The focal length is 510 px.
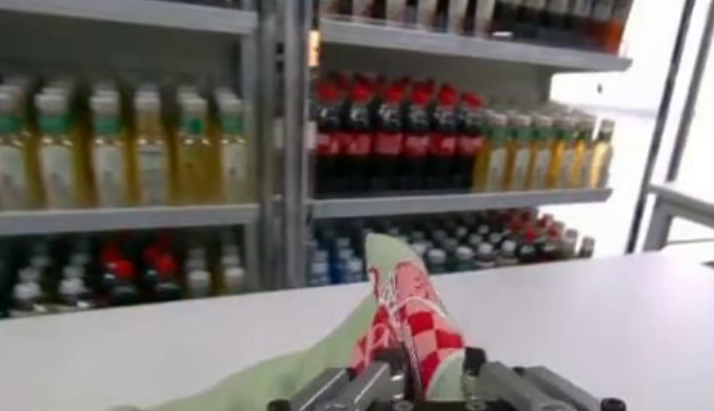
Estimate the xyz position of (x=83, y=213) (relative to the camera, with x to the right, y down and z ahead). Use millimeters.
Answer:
(-473, 16, 917)

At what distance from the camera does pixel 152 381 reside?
1.256 feet

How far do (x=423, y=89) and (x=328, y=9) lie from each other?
1.076 ft

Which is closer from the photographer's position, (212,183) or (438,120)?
(212,183)

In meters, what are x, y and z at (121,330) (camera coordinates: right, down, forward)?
(-0.200, 0.107, 0.441)

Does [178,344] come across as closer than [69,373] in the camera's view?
No

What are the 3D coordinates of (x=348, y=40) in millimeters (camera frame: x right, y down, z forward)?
(-14, -323, 1019)

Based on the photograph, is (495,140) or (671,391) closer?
(671,391)

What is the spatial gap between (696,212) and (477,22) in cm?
67.4

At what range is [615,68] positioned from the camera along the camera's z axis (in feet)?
4.262

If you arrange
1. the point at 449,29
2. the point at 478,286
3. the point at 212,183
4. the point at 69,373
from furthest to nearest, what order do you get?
1. the point at 449,29
2. the point at 212,183
3. the point at 478,286
4. the point at 69,373

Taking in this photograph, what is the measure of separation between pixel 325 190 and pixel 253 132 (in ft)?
0.633

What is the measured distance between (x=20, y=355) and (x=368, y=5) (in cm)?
88.0

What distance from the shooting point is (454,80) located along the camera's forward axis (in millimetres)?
1498

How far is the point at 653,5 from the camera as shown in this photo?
199.7 cm

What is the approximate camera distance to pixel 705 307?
571 millimetres

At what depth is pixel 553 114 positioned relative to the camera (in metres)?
1.315

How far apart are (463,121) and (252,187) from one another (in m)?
0.503

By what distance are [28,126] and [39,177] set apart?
0.284 ft

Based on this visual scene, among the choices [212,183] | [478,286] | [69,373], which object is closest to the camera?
[69,373]

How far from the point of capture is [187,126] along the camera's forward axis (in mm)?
971

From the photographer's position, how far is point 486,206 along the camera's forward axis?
122.2cm

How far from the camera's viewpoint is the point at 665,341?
486mm
